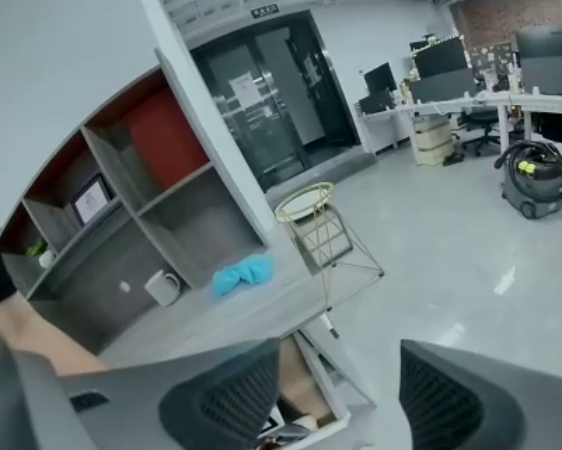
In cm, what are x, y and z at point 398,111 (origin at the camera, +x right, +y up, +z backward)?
(137.9, 145.3, -218.1)

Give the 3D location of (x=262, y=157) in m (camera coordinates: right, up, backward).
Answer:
(-0.314, 1.081, -3.414)

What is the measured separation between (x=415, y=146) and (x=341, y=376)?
2.81 meters

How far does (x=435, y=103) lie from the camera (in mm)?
1587

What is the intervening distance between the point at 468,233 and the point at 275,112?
3108 millimetres

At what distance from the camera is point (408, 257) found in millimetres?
1244

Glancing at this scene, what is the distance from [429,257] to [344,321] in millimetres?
706

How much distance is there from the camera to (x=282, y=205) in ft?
4.33

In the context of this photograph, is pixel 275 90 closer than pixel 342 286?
No

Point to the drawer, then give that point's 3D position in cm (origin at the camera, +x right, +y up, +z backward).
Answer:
(297, 386), at (2.0, -34.6, -38.6)

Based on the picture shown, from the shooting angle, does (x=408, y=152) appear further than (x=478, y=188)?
Yes

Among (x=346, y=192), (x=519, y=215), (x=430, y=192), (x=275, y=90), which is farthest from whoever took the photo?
(x=275, y=90)

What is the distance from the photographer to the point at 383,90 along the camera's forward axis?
94.84 inches

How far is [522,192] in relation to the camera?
81.8cm

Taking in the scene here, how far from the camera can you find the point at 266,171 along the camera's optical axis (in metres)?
3.51

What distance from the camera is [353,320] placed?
42.72 inches

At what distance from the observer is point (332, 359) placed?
1.533 ft

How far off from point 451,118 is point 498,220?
3.29m
